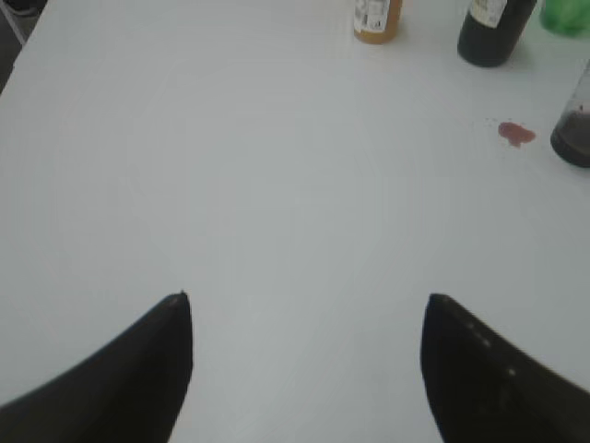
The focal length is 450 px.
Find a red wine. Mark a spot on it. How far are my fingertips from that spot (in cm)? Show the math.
Where the fingertips would meet: at (306, 331), depth ~ 12.0 cm
Red wine: at (570, 137), depth ~ 40.7 cm
Forward = object depth - fingertip depth = 40.7 - 12.0 = 28.7 cm
Right of the fingertips ~ 24.1 cm
Down from the fingertips ~ -9.5 cm
Distance = sqrt(forward**2 + right**2 + down**2) = sqrt(28.7**2 + 24.1**2 + (-9.5)**2) = 38.7 cm
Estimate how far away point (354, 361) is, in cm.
31.7
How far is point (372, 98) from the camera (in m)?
0.474
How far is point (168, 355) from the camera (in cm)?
10.1
